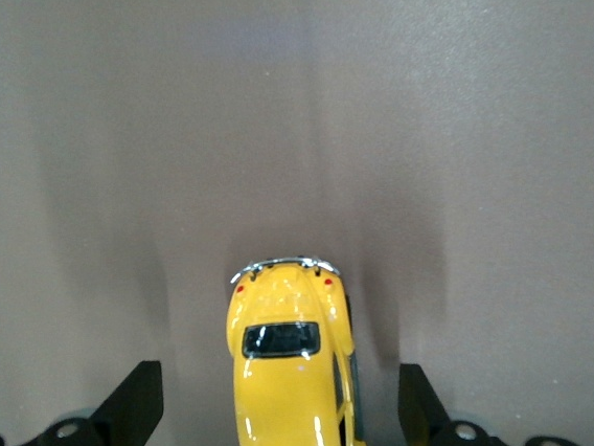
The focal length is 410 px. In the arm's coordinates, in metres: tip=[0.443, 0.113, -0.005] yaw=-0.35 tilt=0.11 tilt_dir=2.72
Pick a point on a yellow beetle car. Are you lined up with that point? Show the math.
Yellow beetle car: at (289, 391)
Spot straight below the gripper: (284, 373)
Offset right in the picture: about 0.008 m
Offset up in the picture: about 0.011 m (as if seen from straight overhead; perspective puts the point's pixel below the landing spot)
Picture right, in the arm's axes = (cos(yaw), sin(yaw)) = (cos(-0.35), sin(-0.35)) = (0.939, -0.343)
Picture up, in the arm's axes = (-sin(yaw), cos(yaw)) = (0.343, 0.939)
Move = offset right * picture right + offset up * picture up = 0.008 * (0.939, -0.343) + 0.011 * (0.343, 0.939) = (0.011, 0.008) m
New position = tip + move = (0.443, 0.113) + (0.011, 0.008) = (0.454, 0.121) m
Distance to move = sqrt(0.011^2 + 0.008^2) = 0.014 m
Lined up (within 0.02 m)? 0.014 < 0.02, so yes
